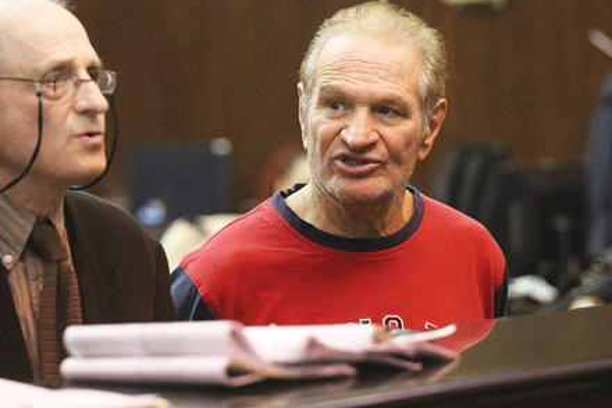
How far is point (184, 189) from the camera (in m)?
7.246
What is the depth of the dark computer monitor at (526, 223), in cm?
614.6
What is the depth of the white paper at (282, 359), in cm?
279.5
